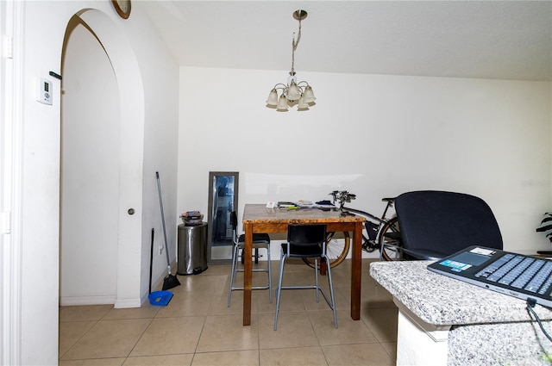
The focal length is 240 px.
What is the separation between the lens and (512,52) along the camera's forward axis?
3.00 metres

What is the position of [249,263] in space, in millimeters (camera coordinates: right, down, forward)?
(-229, 707, 2062)

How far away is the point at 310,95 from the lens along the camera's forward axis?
2.46m

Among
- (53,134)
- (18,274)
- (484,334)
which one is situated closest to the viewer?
(484,334)

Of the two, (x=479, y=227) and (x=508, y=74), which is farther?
(x=508, y=74)

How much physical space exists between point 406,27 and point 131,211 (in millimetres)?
3376

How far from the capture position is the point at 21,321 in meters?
1.15

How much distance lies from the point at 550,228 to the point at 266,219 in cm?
484

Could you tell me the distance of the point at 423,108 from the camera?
379 cm

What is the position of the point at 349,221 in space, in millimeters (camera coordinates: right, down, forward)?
(688, 362, 2207)

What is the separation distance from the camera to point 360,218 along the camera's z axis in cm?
223

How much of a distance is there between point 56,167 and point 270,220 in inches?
57.8

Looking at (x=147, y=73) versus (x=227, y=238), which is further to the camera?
(x=227, y=238)

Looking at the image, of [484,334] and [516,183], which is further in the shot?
[516,183]

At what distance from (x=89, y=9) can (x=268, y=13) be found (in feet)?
4.81

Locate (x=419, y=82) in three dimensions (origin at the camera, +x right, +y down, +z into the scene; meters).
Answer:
(2.29, -1.61, 3.77)

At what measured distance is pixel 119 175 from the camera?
89.2 inches

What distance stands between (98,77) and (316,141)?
275 centimetres

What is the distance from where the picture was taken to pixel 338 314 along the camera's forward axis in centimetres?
228

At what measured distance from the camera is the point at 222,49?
300 cm

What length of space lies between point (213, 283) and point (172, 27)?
297cm

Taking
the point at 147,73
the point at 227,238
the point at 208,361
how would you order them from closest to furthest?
the point at 208,361
the point at 147,73
the point at 227,238

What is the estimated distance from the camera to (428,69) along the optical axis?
11.5 ft
